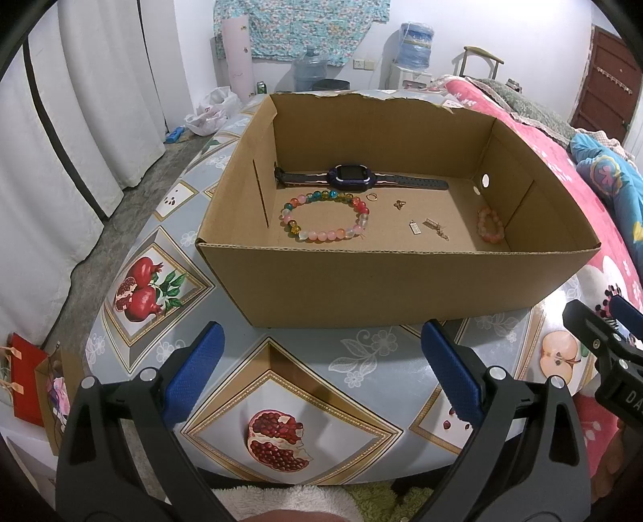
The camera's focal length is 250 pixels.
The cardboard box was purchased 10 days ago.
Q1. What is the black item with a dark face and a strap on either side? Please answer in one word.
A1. Watch

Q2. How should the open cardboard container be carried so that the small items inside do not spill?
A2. Keep it upright and level

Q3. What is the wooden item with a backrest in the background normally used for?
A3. Sitting on

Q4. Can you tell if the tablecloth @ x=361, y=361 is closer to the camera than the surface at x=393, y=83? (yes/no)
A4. Yes.

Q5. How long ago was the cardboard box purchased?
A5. 10 days ago

